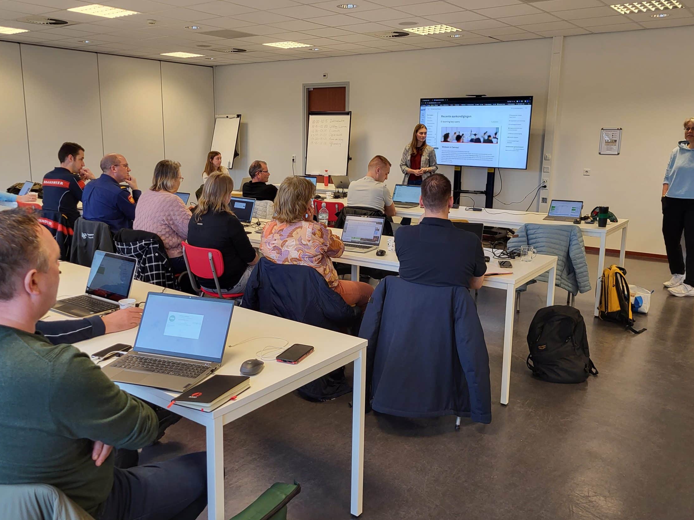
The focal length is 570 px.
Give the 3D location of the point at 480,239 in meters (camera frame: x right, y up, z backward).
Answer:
(0.76, 0.12, -3.25)

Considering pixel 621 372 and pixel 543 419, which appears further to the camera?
pixel 621 372

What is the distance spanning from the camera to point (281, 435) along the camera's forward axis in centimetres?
292

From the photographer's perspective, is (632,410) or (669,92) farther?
(669,92)

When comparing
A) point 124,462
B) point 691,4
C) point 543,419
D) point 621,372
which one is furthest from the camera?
point 691,4

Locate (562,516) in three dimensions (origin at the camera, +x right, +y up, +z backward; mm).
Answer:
(858, -1023, -2313)

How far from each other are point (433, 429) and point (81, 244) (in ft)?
9.97

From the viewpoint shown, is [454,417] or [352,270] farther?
[352,270]

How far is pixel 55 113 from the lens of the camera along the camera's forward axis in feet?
31.0

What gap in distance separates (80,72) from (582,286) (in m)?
8.91

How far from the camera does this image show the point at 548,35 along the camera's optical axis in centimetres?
757

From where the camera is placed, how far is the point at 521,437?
2.94 m

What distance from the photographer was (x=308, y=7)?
238 inches

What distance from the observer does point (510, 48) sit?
26.5ft

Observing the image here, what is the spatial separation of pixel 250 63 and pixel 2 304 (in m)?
10.7

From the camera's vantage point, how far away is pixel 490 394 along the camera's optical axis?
9.35 feet

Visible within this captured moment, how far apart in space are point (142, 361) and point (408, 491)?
4.14ft

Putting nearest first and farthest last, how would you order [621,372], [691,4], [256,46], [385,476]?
1. [385,476]
2. [621,372]
3. [691,4]
4. [256,46]

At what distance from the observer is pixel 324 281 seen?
300 cm

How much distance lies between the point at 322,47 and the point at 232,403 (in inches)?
322

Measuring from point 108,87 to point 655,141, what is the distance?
8782mm

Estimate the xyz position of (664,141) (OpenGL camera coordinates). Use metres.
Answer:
(3.98, 1.49, -7.16)

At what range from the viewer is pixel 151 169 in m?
11.0
